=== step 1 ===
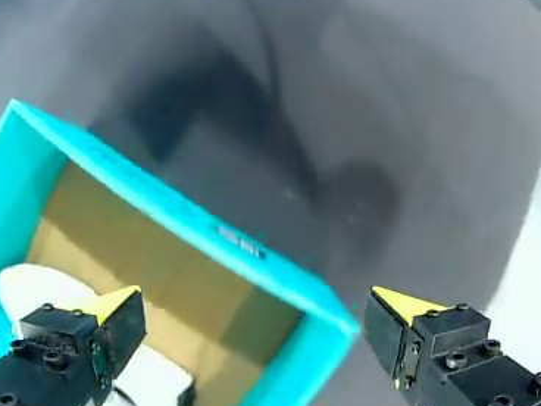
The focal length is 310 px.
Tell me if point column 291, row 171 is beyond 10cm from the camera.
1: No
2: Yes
2
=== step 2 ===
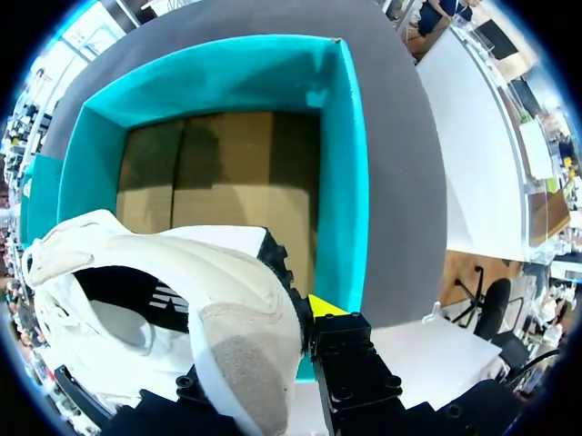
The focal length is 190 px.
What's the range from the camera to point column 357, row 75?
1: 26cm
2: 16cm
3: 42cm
1
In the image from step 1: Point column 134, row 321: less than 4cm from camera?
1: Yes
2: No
2
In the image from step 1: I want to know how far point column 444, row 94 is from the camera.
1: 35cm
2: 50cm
1
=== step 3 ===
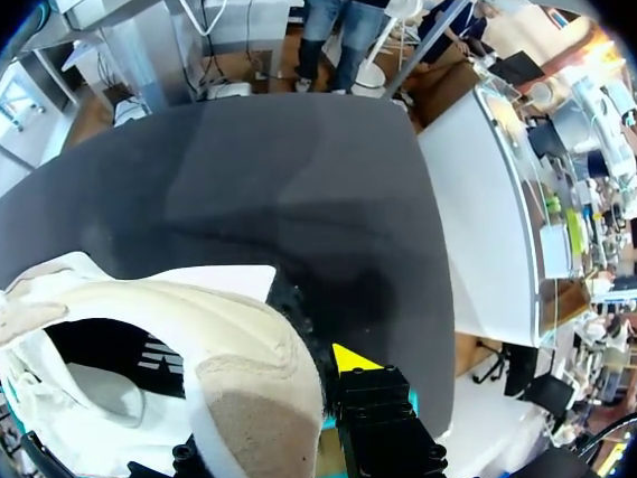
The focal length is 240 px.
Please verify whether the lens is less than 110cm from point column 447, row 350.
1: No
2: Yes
2
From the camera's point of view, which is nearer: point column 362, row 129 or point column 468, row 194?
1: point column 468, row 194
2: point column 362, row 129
2
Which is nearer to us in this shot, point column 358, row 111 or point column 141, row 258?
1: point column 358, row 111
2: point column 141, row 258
2
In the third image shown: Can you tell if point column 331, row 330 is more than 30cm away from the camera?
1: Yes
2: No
1
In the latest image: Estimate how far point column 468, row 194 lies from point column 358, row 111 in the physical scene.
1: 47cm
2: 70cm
2
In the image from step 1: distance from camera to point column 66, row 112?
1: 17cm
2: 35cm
2
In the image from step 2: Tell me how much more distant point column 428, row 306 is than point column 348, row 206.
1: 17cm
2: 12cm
2
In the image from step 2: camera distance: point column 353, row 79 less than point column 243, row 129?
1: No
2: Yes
2
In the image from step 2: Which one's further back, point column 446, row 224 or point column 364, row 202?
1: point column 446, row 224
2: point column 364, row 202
1
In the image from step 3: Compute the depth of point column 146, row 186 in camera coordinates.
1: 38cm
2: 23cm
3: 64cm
1
